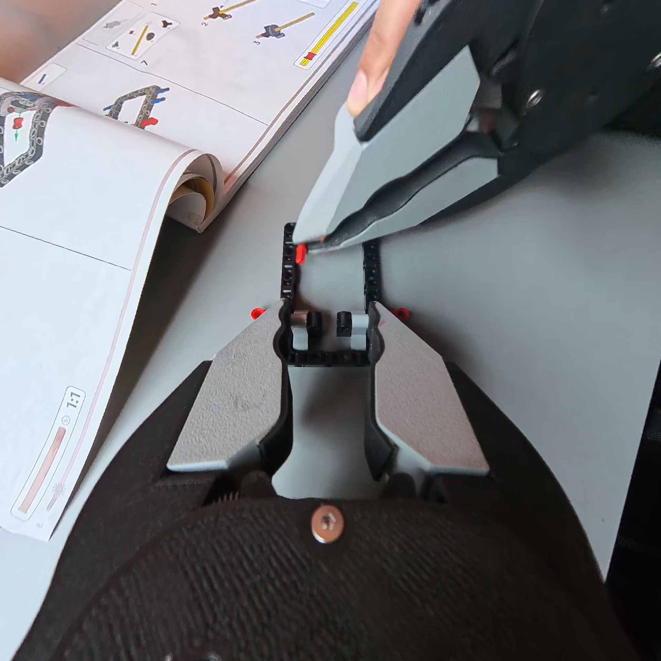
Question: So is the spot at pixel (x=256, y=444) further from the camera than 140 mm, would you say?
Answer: no

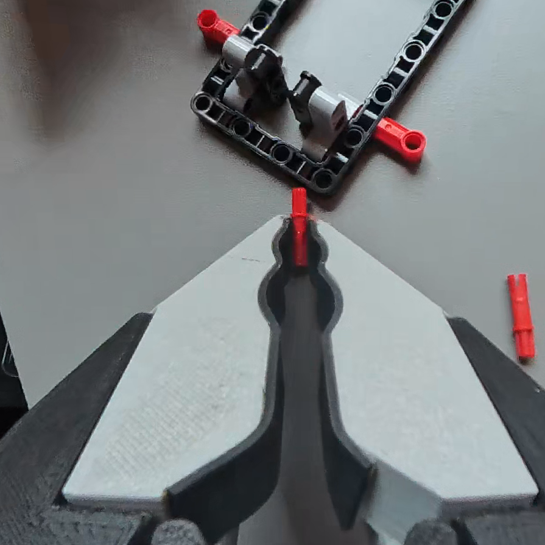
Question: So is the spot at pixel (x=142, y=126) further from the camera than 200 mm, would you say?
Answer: no

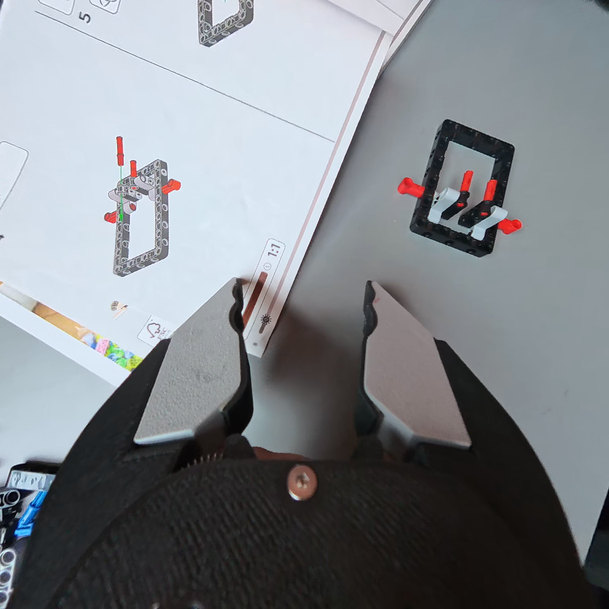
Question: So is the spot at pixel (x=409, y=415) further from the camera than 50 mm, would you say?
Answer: yes

